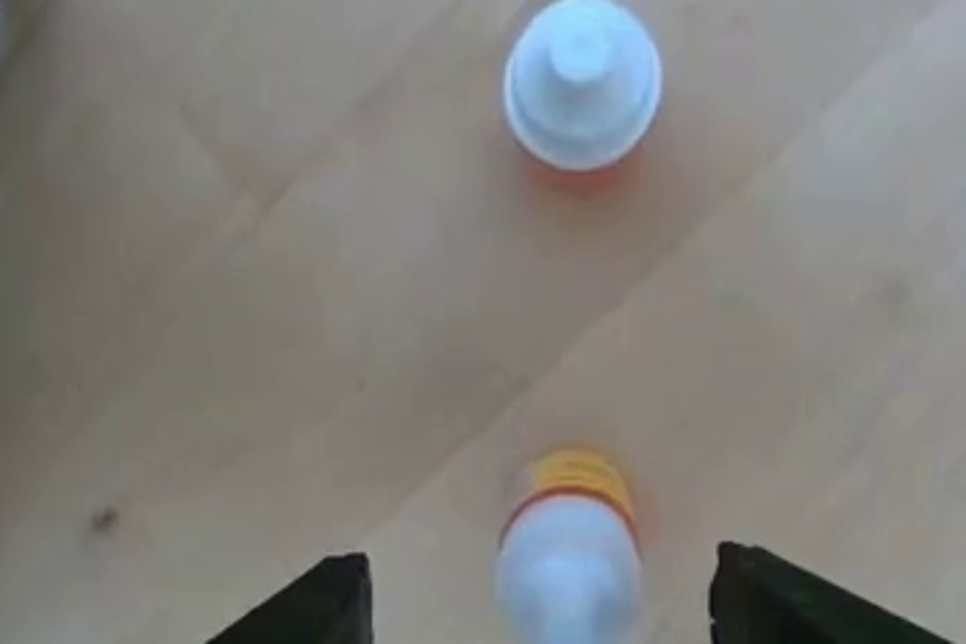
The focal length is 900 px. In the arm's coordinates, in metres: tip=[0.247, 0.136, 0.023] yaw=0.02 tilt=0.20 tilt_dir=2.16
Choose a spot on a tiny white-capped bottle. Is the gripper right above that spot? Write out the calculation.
Tiny white-capped bottle: pixel (570, 556)
Going straight down, the gripper lands at: (534, 571)
Offset right in the image ≈ 0.004 m
Offset up in the image ≈ 0.004 m
Image right, in the arm's axes = (cos(yaw), sin(yaw)) = (cos(0.02), sin(0.02)) = (1.000, 0.020)
Image up, in the arm's axes = (-sin(yaw), cos(yaw)) = (-0.020, 1.000)
Move = offset right × image right + offset up × image up = 0.004 × (1.000, 0.020) + 0.004 × (-0.020, 1.000) = (0.004, 0.004) m
Goal = tip + move = (0.247, 0.136) + (0.004, 0.004) = (0.251, 0.140) m
Distance to move = √(0.004² + 0.004²) = 0.006 m
Lined up (within 0.02 m)? 0.006 < 0.02, so yes
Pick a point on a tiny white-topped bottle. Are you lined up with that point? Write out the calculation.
Tiny white-topped bottle: pixel (584, 68)
Going straight down, the gripper lands at: (534, 571)
Offset right in the image ≈ 0.005 m
Offset up in the image ≈ 0.056 m
Image right, in the arm's axes = (cos(yaw), sin(yaw)) = (cos(0.02), sin(0.02)) = (1.000, 0.020)
Image up, in the arm's axes = (-sin(yaw), cos(yaw)) = (-0.020, 1.000)
Move = offset right × image right + offset up × image up = 0.005 × (1.000, 0.020) + 0.056 × (-0.020, 1.000) = (0.004, 0.056) m
Goal = tip + move = (0.247, 0.136) + (0.004, 0.056) = (0.251, 0.192) m
Distance to move = √(0.004² + 0.056²) = 0.056 m
Lined up (within 0.02 m)? 0.056 ≥ 0.02, so no
